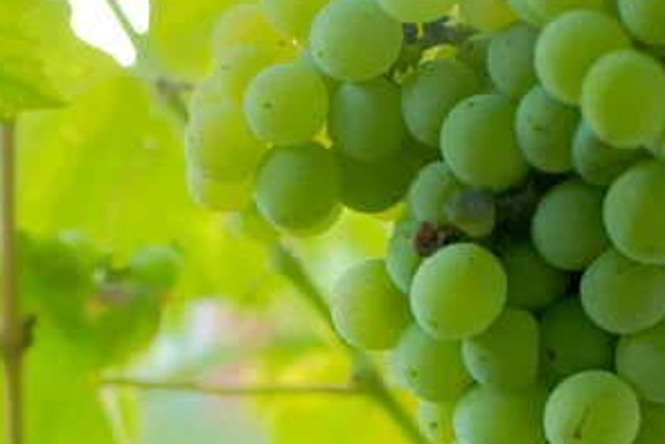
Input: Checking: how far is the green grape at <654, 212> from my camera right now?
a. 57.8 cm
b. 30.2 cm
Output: b
